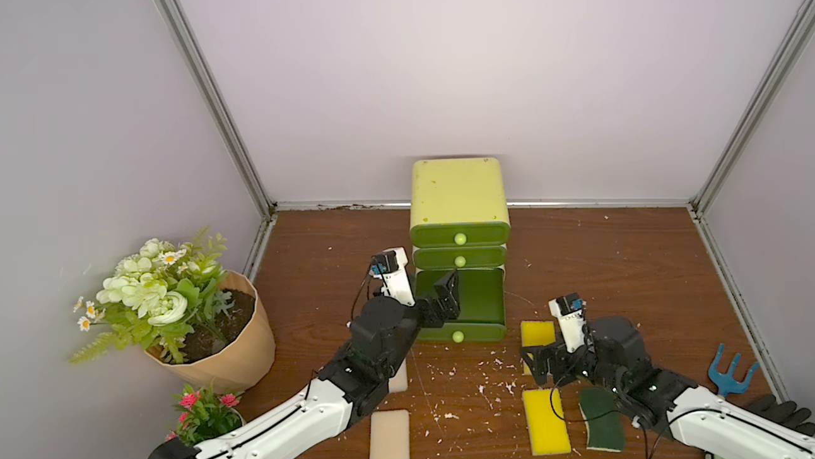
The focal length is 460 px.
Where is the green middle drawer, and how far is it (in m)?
(429, 257), 0.970 m
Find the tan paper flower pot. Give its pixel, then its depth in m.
(232, 346), 0.780 m
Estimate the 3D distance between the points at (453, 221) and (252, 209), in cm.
64.7
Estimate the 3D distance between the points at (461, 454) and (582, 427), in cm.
23.2
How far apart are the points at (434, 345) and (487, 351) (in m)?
0.112
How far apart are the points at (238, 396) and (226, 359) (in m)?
0.075
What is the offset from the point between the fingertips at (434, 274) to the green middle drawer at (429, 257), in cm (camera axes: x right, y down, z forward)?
-1.9, -2.6, 16.6
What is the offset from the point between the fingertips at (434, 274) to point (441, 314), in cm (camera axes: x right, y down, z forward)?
1.5, 5.9, -7.7
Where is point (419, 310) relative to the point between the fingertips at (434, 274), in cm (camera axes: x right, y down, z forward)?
-1.9, 5.2, -8.7
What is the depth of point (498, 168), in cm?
99.7
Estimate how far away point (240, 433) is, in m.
0.488
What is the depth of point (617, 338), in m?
0.634
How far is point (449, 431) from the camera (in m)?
0.859
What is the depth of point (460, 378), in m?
0.927
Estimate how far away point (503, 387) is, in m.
0.912
